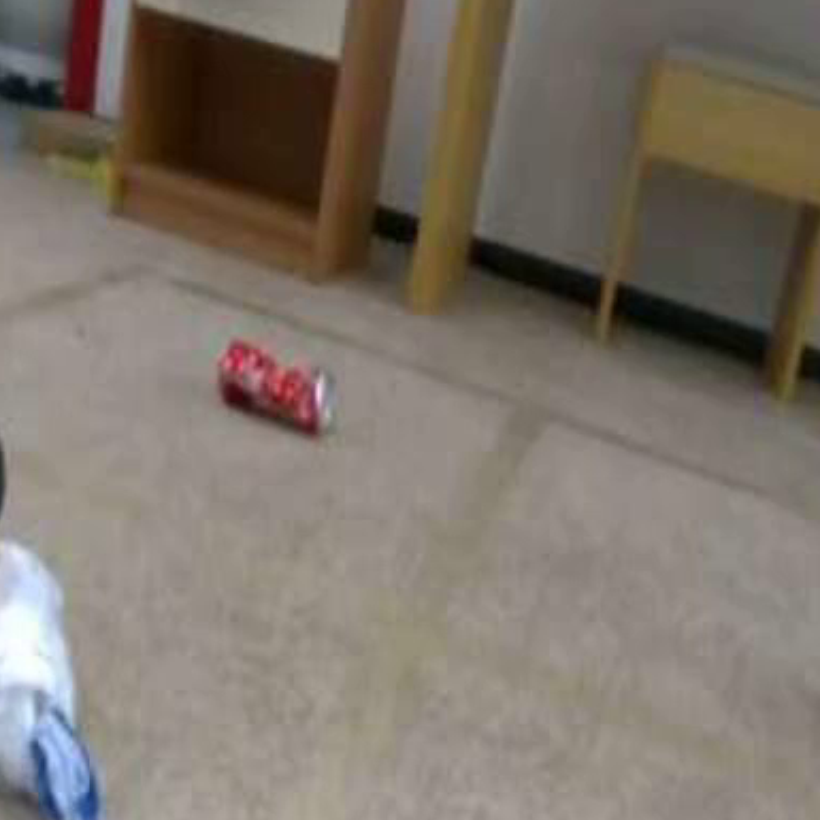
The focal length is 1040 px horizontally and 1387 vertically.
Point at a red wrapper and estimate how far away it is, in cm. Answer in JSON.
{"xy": [292, 397], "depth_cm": 115.9}
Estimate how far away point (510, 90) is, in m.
2.081
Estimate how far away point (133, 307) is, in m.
1.404
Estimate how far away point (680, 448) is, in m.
1.433
